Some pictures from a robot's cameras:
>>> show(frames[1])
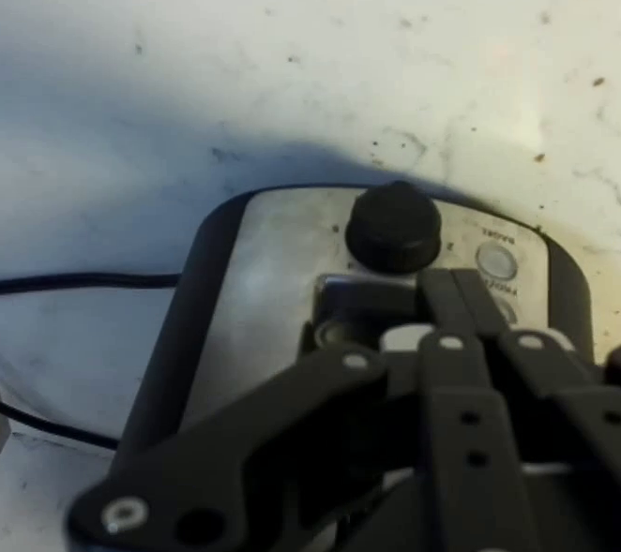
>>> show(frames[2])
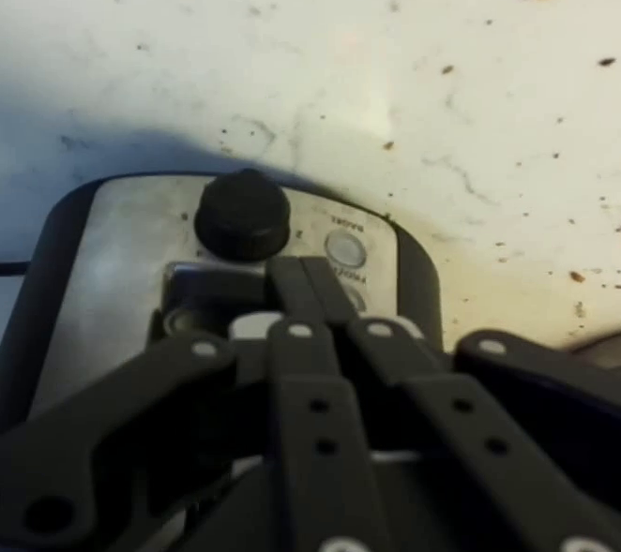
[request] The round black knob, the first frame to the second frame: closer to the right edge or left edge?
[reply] left edge
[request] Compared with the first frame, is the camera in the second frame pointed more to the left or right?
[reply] right
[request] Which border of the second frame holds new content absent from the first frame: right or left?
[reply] right
